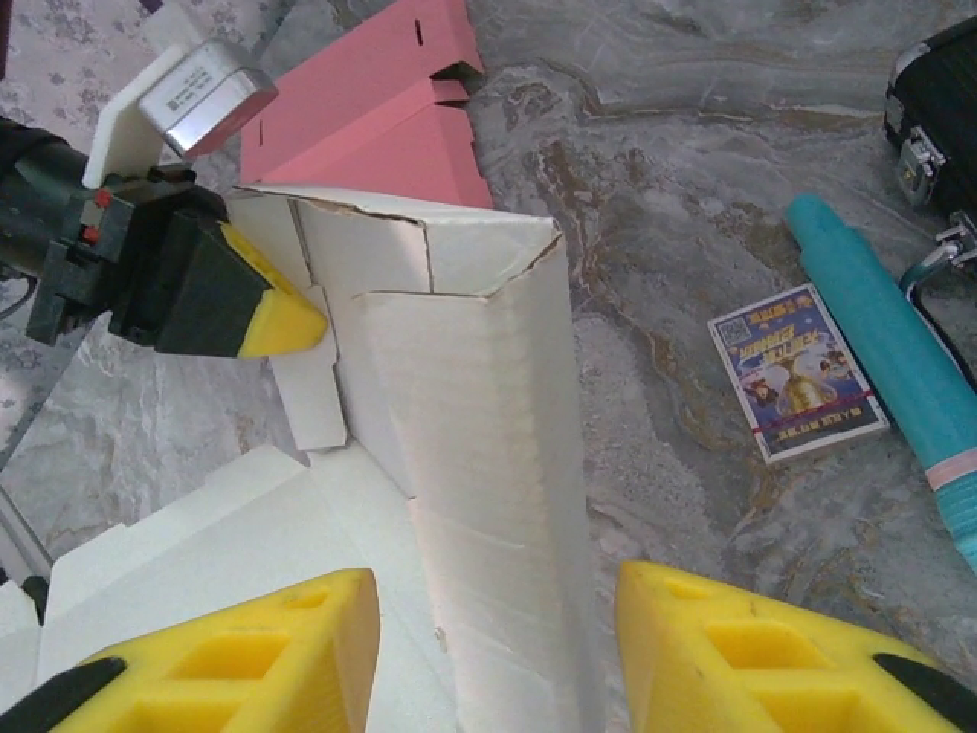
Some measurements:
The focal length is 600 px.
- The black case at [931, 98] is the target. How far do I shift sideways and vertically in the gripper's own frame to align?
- 215 mm to the right; 68 mm up.
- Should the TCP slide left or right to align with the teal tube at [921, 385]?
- Right.
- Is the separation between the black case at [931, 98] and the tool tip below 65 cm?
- Yes.
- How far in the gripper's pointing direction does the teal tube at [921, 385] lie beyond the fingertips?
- 175 mm.
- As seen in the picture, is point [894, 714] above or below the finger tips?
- Below.
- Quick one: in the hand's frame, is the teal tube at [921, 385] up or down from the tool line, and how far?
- 53 mm down.
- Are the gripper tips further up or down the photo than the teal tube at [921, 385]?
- Down.
